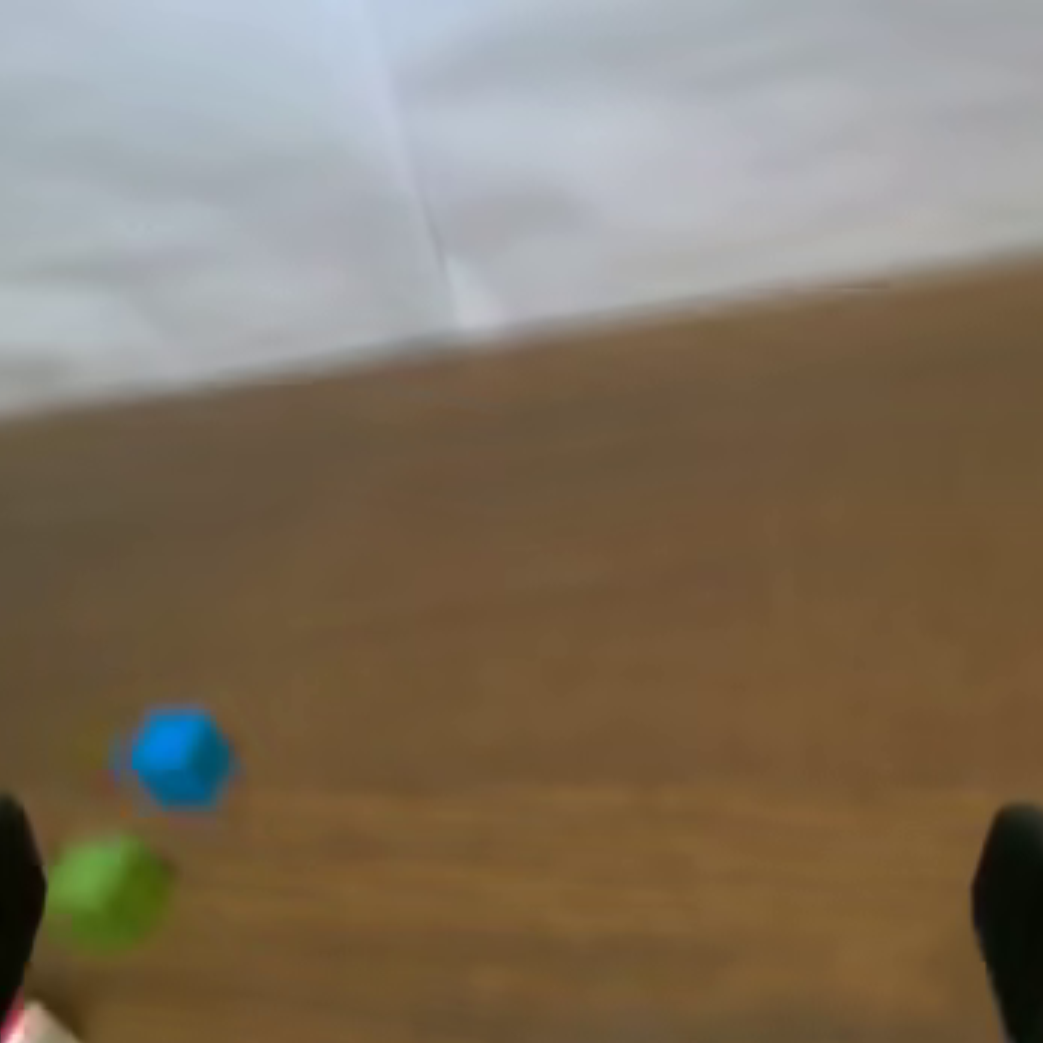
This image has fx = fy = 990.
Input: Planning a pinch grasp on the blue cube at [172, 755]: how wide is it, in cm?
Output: The span of the blue cube at [172, 755] from edge to edge is 3.9 centimeters.
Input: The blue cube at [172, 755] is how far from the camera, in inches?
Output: The estimated depth of the blue cube at [172, 755] from the camera is 14.7 inches.
